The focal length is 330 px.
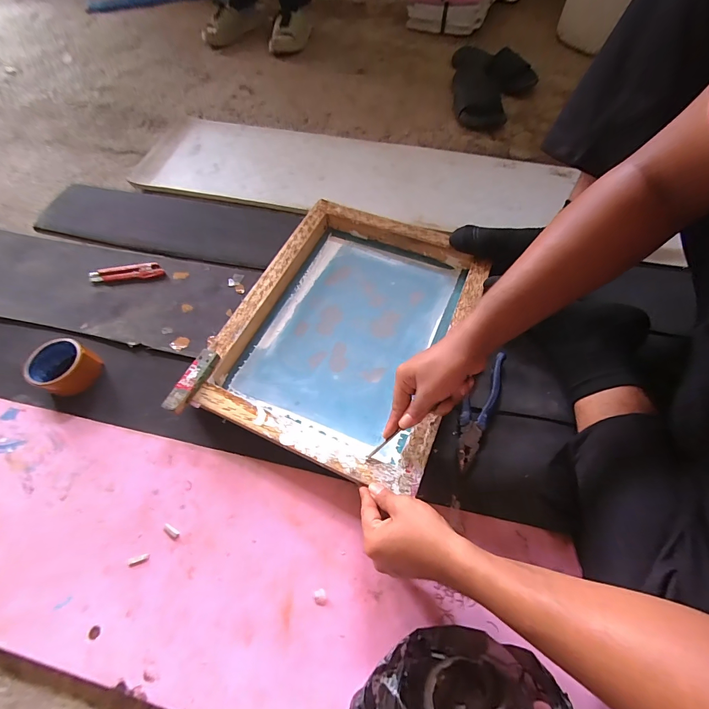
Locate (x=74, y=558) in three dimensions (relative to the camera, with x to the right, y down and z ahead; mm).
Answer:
(-364, 266, 435)

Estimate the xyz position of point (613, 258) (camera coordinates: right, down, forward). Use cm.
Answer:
(26.2, -9.7, 33.9)

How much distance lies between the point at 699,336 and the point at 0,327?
1.11 m

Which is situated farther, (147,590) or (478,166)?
(478,166)

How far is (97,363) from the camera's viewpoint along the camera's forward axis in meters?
0.56

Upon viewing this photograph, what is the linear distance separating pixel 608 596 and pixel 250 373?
1.647ft

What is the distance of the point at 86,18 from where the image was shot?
4.437ft

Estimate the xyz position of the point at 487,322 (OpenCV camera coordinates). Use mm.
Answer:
(146, -35, 367)

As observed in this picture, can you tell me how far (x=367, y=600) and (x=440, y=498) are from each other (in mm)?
152

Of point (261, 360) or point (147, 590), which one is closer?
point (147, 590)

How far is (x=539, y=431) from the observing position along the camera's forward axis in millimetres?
476

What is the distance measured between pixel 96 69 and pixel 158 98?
279 mm

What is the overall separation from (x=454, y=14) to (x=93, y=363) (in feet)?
4.45

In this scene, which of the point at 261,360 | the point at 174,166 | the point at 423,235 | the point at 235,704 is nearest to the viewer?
the point at 235,704

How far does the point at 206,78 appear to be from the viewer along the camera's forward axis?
41.29 inches

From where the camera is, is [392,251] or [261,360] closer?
[261,360]

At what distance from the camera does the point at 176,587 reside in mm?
417

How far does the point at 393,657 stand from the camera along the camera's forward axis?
35.4 cm

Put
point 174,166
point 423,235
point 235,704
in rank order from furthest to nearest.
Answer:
1. point 174,166
2. point 423,235
3. point 235,704

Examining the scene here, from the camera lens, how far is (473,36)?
3.601ft

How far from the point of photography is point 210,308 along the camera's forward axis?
2.021 feet

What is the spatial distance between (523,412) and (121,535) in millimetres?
588

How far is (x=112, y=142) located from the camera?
90.0cm
